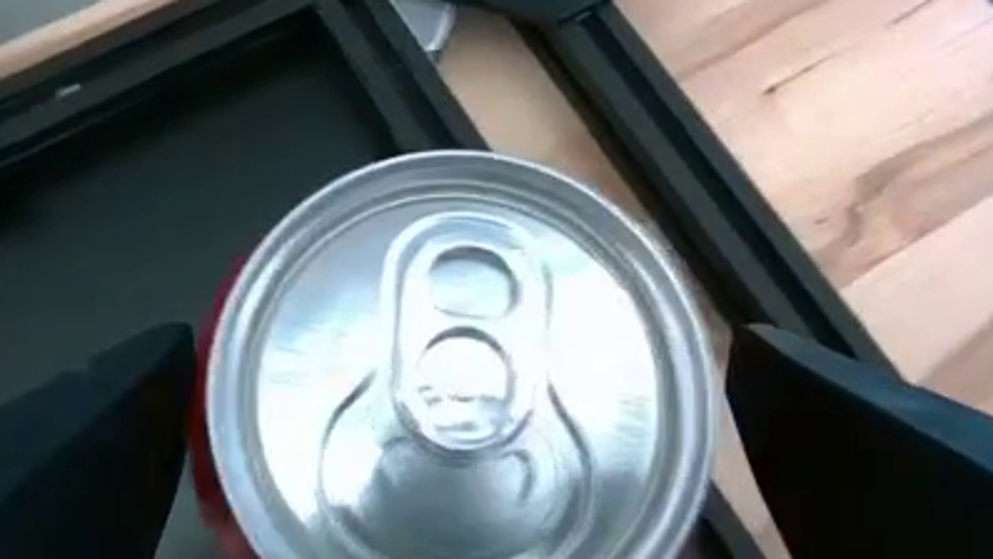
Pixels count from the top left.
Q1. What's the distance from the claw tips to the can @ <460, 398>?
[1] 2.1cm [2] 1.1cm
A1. 1

